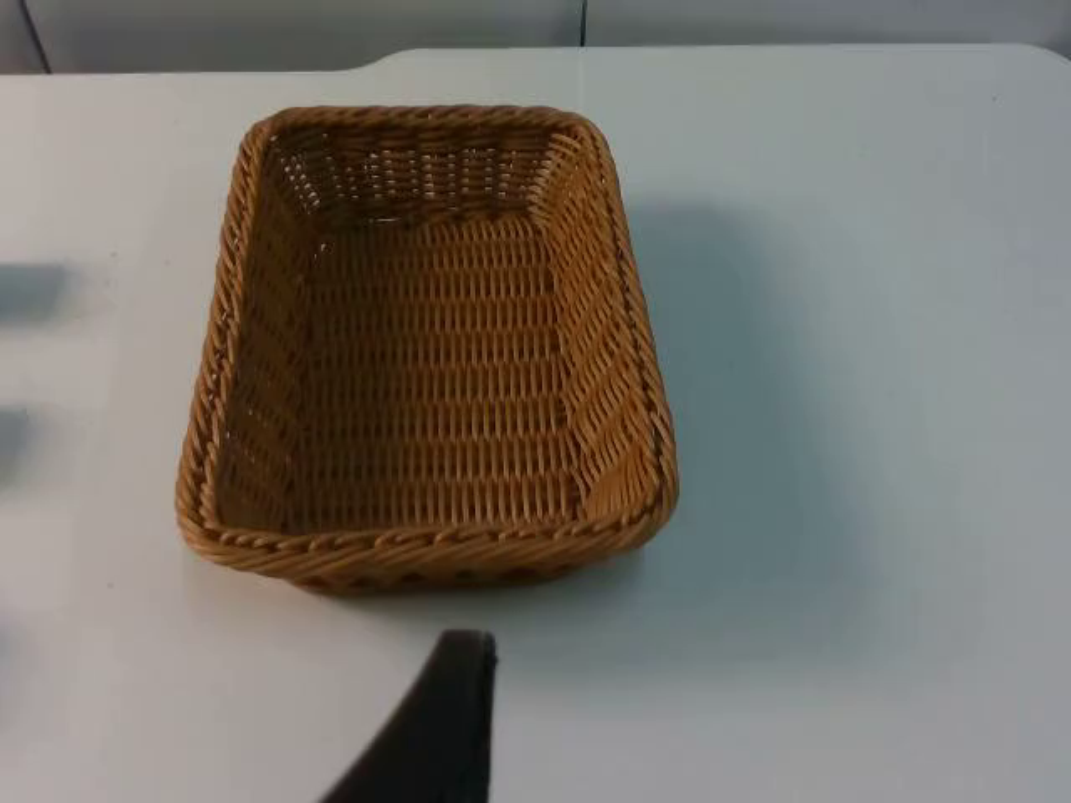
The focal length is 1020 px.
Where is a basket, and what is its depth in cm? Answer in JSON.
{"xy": [429, 547], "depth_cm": 39.8}
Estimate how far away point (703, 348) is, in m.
0.553
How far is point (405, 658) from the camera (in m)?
0.429
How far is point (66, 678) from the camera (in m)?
0.423
